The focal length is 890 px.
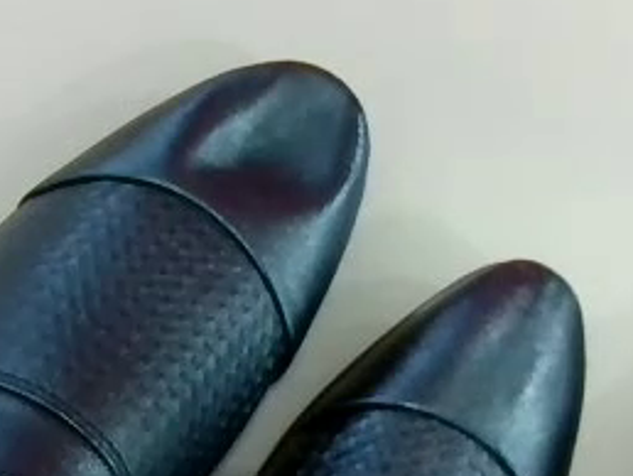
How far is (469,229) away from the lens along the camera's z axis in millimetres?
294

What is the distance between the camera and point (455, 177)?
0.975 feet

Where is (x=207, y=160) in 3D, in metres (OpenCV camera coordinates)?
(-0.028, -0.020, 0.232)

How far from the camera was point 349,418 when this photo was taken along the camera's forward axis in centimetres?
23.1

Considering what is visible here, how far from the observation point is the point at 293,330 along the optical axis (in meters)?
0.232

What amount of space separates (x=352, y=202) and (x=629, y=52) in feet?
0.506

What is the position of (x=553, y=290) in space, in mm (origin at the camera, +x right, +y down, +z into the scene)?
(71, 15, 258)

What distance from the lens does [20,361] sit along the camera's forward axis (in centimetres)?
18.0

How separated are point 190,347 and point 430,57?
6.01 inches

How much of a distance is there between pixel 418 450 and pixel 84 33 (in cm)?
16.6

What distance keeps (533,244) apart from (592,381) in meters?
0.051

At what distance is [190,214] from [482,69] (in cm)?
13.9

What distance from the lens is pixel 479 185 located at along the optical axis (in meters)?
0.299

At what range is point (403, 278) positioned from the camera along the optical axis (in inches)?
11.15

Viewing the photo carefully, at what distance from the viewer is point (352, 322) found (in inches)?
10.82

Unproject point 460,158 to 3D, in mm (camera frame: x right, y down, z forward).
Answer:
(49, -27, 300)

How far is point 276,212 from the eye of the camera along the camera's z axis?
0.233 meters
